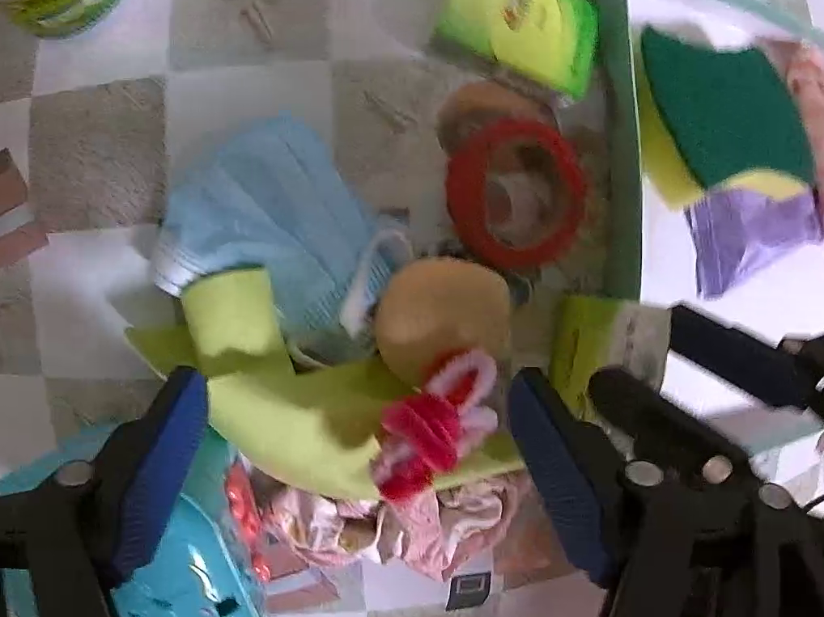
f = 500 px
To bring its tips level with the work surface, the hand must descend 6 centimetres.
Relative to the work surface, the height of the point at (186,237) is 2 centimetres.
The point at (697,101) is 4 centimetres above the work surface.
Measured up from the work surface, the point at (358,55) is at 0 centimetres.
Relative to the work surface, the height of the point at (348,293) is 2 centimetres.
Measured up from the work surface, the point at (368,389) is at 2 centimetres.
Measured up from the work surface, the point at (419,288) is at 2 centimetres.
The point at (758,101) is 4 centimetres above the work surface.
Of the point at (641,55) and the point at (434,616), the point at (434,616) is lower.
